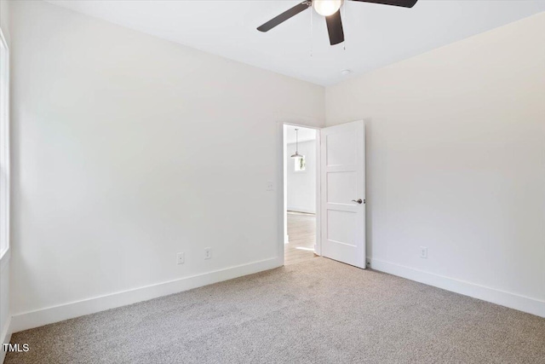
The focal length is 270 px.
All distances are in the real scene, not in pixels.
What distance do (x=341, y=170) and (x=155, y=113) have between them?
2567mm

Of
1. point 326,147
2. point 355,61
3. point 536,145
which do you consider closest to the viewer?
point 536,145

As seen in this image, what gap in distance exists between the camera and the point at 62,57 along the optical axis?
2.35 m

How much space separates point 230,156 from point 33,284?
2.17 metres

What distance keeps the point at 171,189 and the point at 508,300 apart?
139 inches

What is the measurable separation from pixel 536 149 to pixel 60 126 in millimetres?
4264

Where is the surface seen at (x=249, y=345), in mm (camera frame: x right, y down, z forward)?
(-173, 1206, 1972)

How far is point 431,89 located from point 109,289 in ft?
13.3

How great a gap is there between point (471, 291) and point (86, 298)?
380cm

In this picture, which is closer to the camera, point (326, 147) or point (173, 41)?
point (173, 41)

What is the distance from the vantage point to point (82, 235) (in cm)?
243

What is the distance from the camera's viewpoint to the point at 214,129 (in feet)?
10.5

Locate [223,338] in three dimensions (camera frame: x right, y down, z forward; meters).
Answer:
(-0.38, 1.21, 2.06)

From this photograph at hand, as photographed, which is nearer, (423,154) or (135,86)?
(135,86)

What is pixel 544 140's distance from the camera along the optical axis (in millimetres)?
2391

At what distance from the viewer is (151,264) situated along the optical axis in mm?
2768

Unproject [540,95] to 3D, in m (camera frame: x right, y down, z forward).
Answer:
(2.42, -0.79, 2.42)

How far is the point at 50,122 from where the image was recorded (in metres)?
2.30

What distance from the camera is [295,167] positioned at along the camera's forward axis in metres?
10.5

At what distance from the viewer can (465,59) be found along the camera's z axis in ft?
9.36

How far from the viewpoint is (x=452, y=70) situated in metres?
2.95

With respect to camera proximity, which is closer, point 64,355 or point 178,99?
point 64,355

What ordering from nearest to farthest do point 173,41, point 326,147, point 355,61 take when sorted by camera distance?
point 173,41 < point 355,61 < point 326,147
